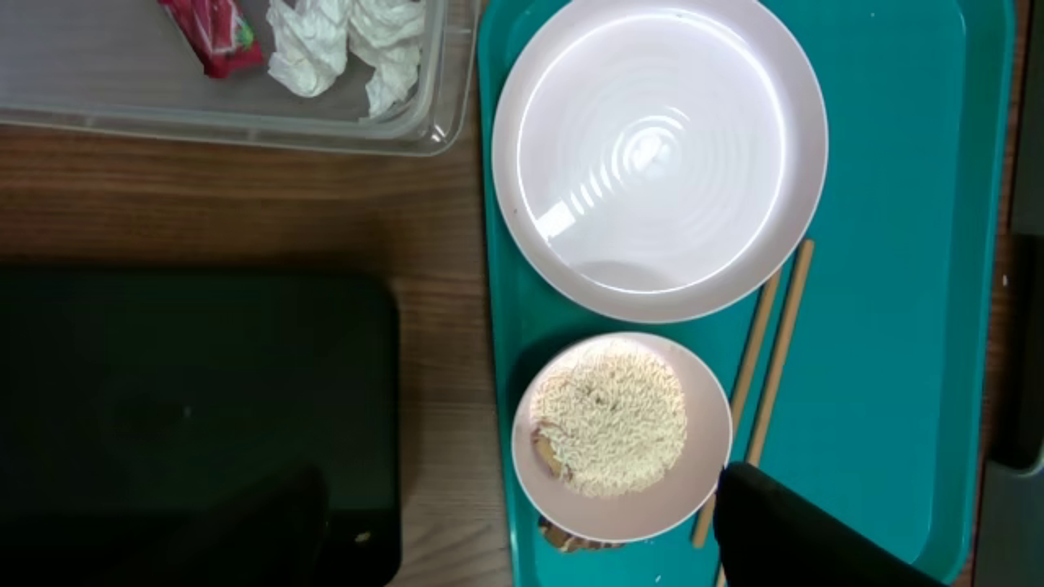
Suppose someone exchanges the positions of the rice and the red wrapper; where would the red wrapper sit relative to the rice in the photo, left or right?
Right
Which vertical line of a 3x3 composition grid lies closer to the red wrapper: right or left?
Left
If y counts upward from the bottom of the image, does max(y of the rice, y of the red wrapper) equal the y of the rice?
No
